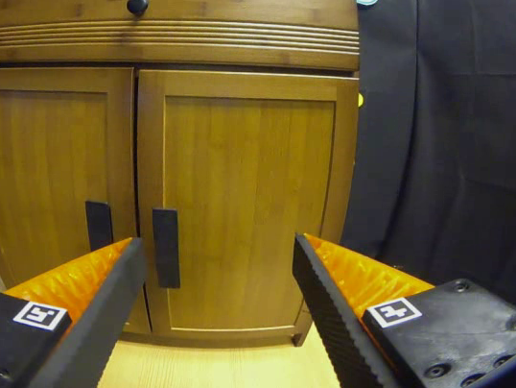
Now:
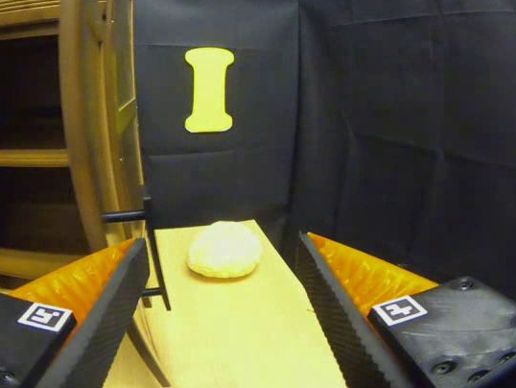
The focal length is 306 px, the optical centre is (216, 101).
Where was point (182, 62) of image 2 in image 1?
hidden
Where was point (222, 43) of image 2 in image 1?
hidden
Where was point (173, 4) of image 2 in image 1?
hidden
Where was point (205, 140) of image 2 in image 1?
hidden
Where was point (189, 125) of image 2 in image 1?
hidden
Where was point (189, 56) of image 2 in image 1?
hidden
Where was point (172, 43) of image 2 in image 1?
hidden
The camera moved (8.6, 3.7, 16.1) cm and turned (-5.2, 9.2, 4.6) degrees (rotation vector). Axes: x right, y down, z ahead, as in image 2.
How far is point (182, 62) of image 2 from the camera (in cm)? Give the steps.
In image 1: hidden, so can't triangulate
Depth by eye ≈ 99.3 cm
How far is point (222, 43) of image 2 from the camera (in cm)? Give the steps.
In image 1: hidden, so can't triangulate
Depth by eye ≈ 102.8 cm
